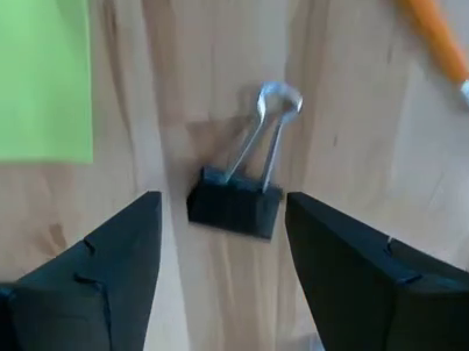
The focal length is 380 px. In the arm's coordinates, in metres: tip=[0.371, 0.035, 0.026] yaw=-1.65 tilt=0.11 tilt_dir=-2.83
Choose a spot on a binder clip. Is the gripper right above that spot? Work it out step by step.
Binder clip: pixel (234, 200)
Spot straight below the gripper: (219, 155)
Gap right in the picture ≈ 0.006 m
Gap up in the picture ≈ -0.017 m
Picture right, in the arm's axes = (cos(yaw), sin(yaw)) = (cos(-1.65), sin(-1.65)) = (-0.079, -0.997)
Picture up, in the arm's axes = (-sin(yaw), cos(yaw)) = (0.997, -0.079)
Move = gap right × picture right + gap up × picture up = 0.006 × (-0.079, -0.997) + (-0.017) × (0.997, -0.079) = (-0.017, -0.005) m
Target = tip + move = (0.371, 0.035) + (-0.017, -0.005) = (0.354, 0.030) m
Distance to move = √((-0.017)² + (-0.005)²) = 0.018 m
Lined up (within 0.02 m)? 0.018 < 0.02, so yes
